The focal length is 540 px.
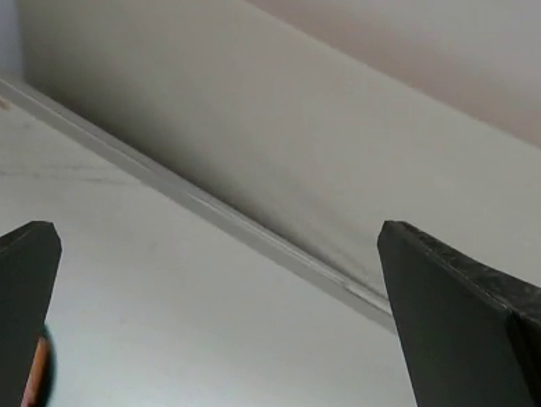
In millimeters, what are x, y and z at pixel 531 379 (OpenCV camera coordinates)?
(36, 24, 78)

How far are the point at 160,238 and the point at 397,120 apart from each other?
0.28m

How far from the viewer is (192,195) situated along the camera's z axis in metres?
0.66

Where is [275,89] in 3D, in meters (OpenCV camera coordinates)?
(0.004, -0.114, 0.541)

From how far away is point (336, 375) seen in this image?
24.09 inches

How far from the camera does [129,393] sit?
0.50 m

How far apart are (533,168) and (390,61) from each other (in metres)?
0.15

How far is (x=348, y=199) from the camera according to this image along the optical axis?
60.8 centimetres

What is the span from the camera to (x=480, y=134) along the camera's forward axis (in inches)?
18.75

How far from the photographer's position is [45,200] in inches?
21.92

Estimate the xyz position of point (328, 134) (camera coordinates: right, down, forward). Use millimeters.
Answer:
(58, -70, 550)

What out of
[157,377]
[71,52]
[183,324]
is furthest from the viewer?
[71,52]

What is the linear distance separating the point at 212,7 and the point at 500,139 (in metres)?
0.28

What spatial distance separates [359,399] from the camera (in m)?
0.61

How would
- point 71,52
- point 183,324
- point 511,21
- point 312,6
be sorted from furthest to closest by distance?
1. point 71,52
2. point 183,324
3. point 312,6
4. point 511,21

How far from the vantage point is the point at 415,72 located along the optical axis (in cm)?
47.8

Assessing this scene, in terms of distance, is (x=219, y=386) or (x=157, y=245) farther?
(x=157, y=245)

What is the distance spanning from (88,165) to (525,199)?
0.45 meters

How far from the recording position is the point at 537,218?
0.52m

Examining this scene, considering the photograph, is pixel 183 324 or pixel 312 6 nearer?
pixel 312 6

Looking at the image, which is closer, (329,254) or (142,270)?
(142,270)

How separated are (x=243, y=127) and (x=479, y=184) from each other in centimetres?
24.8

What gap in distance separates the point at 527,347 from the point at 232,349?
1.681 feet
